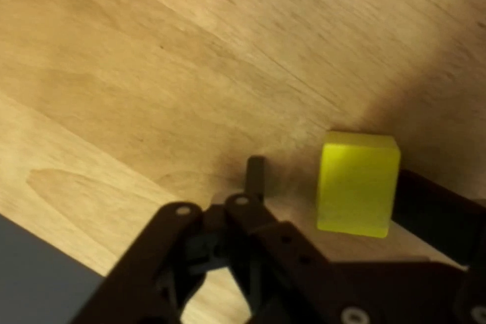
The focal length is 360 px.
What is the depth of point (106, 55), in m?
0.161
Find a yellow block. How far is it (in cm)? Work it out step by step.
Pixel: (358, 187)
Opposite edges: (350, 234), (363, 134)
Size in pixels = √((363 − 350)² + (234 − 134)²) = 101 px
Actual size ≈ 4.0 cm
Depth = focal length × actual size ÷ size in pixels = 360 × 4.0 ÷ 101 = 14.3 cm
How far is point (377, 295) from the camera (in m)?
0.083
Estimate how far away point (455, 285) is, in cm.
7.6
